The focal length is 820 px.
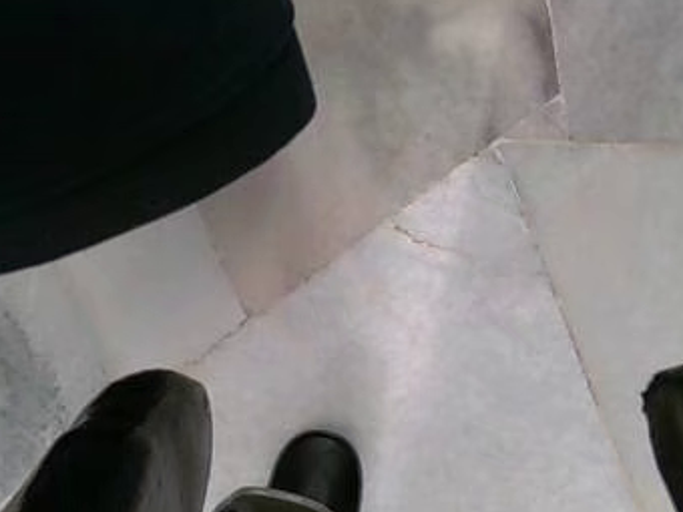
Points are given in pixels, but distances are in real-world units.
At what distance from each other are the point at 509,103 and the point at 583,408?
0.807 ft

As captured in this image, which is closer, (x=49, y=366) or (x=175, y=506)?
(x=175, y=506)

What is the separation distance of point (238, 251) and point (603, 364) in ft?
0.984

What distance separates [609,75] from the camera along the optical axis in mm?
652

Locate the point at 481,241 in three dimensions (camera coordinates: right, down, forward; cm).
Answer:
(10.8, -1.0, 64.1)

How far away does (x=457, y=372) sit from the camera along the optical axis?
0.634 metres

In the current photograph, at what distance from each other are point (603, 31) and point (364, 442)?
0.373 meters

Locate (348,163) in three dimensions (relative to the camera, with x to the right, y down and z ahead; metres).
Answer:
(0.005, -0.072, 0.643)

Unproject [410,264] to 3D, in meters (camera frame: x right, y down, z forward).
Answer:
(0.054, 0.007, 0.639)

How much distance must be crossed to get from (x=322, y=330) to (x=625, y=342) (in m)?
0.238

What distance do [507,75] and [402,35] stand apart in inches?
3.45

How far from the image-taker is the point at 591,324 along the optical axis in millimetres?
638

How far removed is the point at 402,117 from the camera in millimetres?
646

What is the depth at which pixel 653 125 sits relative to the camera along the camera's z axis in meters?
0.650

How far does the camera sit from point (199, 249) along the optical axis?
25.11 inches

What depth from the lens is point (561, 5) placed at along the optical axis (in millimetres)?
656

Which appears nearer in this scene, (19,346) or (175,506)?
(175,506)

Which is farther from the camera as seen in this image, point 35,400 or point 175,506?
point 35,400

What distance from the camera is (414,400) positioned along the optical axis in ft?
2.076

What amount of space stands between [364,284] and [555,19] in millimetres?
256

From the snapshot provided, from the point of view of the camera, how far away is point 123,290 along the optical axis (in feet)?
2.086
